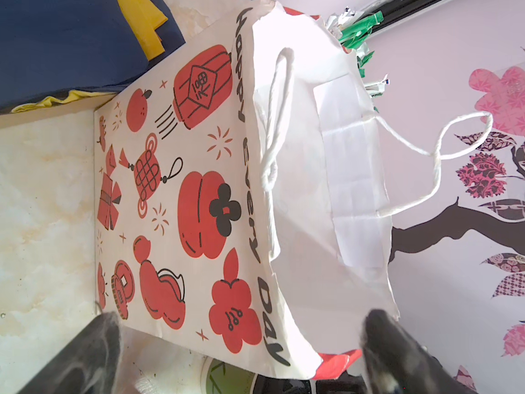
Query: Compute the depth of the bag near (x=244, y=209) in camera coordinates.
A) 0.087 meters
B) 0.178 meters
Result: B)
Query: How far do I need to slide sideways to line up with the bag (meters)?
Result: 0.005 meters right
